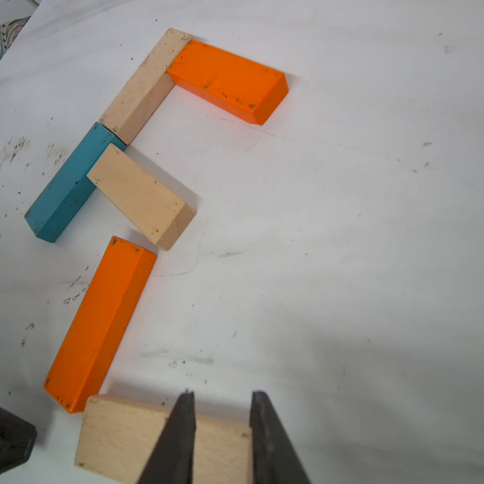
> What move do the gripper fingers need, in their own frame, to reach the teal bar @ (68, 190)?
Using the gripper's own axes, the move from the fingertips to the teal bar @ (68, 190) is 11.1 cm left, 1.9 cm up and 14.7 cm forward.
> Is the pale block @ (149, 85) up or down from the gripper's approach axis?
To aim directly at the pale block @ (149, 85), the end effector must shift, in its own frame, up.
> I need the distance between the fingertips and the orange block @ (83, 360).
The distance from the fingertips to the orange block @ (83, 360) is 10.4 cm.
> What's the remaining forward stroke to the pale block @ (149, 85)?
In the pointing direction, the distance still to close between the jaws and the pale block @ (149, 85) is 18.2 cm.
